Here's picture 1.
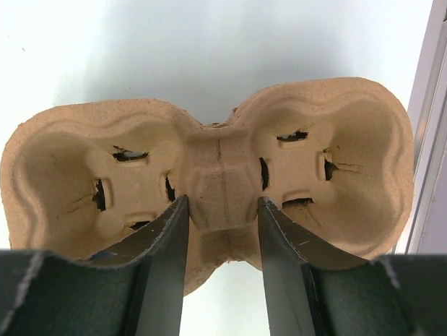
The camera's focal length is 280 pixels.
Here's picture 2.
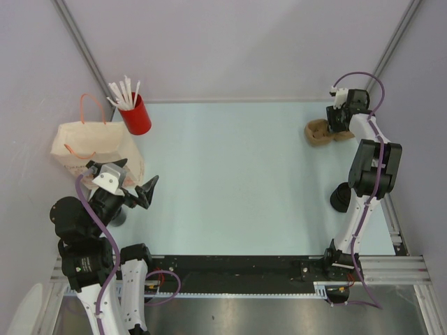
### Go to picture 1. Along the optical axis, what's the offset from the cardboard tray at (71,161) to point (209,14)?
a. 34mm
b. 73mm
a. 34mm

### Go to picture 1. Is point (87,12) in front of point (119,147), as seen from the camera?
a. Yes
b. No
b. No

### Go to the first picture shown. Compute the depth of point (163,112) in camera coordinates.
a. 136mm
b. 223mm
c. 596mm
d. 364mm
a. 136mm

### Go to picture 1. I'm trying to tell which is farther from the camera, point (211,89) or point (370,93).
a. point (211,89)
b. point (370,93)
a. point (211,89)

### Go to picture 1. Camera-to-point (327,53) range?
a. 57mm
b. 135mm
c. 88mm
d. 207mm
d. 207mm

